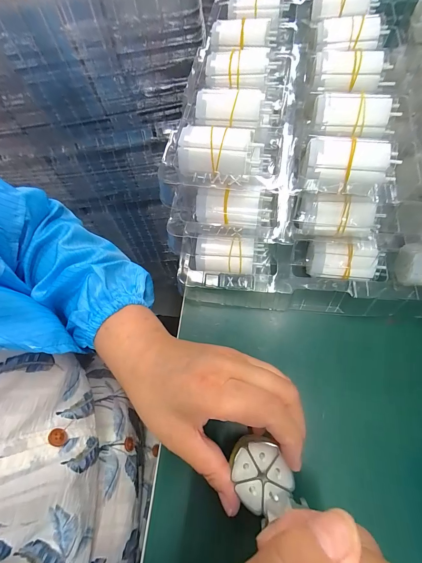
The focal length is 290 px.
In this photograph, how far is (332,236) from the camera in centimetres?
25.2

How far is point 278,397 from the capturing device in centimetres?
18.5

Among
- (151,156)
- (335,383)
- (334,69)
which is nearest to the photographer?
(334,69)

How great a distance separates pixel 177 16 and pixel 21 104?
0.838 feet

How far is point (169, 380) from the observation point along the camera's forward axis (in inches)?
7.39

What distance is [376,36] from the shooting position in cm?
26.8

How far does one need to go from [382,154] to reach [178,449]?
246mm

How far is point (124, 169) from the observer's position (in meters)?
0.548

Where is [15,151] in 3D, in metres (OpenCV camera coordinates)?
(-0.340, -0.227, 0.496)

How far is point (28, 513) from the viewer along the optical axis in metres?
0.153

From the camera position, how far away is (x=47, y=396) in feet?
0.677

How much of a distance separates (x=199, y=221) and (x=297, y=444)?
188mm

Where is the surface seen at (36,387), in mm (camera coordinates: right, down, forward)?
(-123, 75, 201)

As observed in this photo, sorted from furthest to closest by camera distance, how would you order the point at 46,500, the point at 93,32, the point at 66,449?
the point at 93,32 > the point at 66,449 > the point at 46,500

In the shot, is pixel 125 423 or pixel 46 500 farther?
pixel 125 423

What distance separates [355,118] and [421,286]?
0.160 m

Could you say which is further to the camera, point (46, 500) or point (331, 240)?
point (331, 240)

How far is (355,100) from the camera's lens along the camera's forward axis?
223 mm

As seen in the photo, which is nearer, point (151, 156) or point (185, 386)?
point (185, 386)

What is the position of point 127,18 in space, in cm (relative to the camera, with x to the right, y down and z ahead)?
(-10.1, -31.7, 34.3)

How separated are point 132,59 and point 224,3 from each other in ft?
0.438

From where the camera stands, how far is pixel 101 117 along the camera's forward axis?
0.452 meters

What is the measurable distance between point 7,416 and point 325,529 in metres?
0.190
